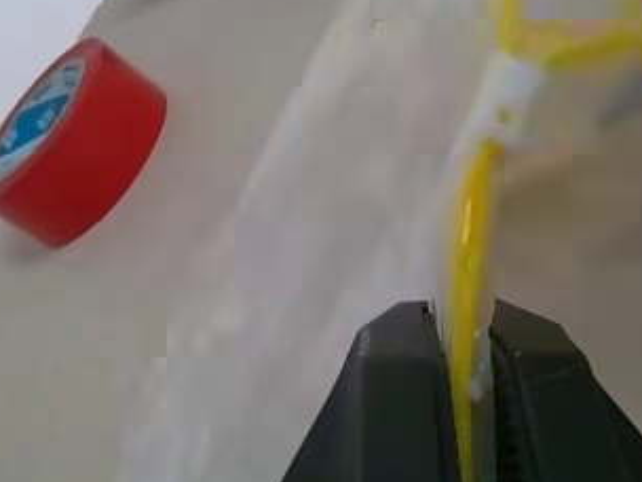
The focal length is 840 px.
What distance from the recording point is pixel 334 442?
70mm

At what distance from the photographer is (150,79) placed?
528 millimetres

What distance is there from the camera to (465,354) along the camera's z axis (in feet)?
0.258

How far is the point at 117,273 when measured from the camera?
15.97 inches

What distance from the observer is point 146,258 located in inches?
15.35

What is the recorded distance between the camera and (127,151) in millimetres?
457

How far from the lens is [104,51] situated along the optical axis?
47.3cm

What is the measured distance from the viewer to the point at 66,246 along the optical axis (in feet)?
1.571
